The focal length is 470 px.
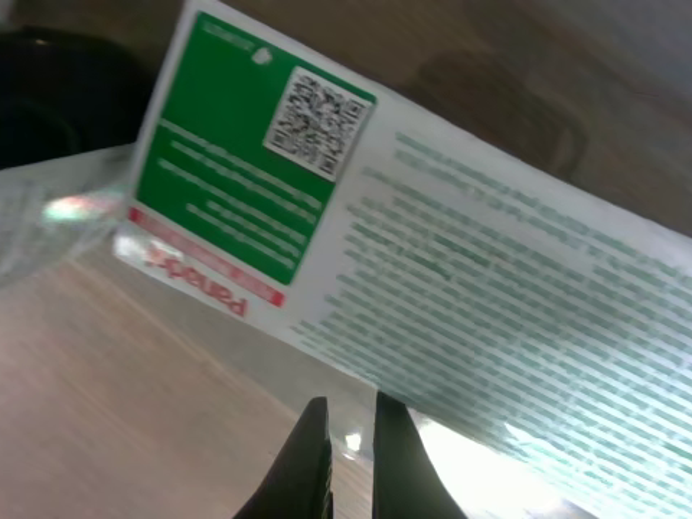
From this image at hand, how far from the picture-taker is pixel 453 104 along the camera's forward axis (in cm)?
10.0

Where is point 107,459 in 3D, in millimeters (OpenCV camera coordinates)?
(-80, 67, 153)

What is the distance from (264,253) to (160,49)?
0.064 m

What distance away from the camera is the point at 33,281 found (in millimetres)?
137

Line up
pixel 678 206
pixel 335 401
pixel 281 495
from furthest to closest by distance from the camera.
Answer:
pixel 335 401 → pixel 678 206 → pixel 281 495

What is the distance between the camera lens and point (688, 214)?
0.097m

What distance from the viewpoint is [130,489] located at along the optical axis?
0.155 metres

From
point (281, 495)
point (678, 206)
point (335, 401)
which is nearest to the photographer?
point (281, 495)

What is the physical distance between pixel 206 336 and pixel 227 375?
1.3cm

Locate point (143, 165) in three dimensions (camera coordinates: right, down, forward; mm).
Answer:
(-35, -16, 79)

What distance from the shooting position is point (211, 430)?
140mm

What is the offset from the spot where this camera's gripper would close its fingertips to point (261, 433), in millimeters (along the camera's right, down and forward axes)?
(-22, 16, 41)

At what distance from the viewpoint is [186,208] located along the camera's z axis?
79mm

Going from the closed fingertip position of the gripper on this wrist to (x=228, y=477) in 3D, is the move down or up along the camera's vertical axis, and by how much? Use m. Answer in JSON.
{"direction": "down", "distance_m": 0.034}

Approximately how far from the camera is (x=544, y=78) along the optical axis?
96 millimetres

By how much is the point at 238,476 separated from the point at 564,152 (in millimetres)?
127

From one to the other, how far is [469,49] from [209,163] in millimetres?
59

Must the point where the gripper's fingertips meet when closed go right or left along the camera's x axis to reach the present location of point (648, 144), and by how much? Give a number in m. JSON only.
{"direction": "right", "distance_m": 0.064}

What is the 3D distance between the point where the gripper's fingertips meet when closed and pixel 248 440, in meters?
0.054

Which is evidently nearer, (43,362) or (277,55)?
(277,55)

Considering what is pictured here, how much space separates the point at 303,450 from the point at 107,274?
0.088 meters

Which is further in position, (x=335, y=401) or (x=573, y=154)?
(x=335, y=401)

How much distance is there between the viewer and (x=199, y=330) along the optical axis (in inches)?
5.12

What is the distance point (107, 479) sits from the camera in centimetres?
15.6

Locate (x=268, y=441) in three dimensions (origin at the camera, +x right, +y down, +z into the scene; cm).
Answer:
(-2.3, 5.4, 13.7)

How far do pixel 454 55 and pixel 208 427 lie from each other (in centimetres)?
12.1

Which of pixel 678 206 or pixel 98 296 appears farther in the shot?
pixel 98 296
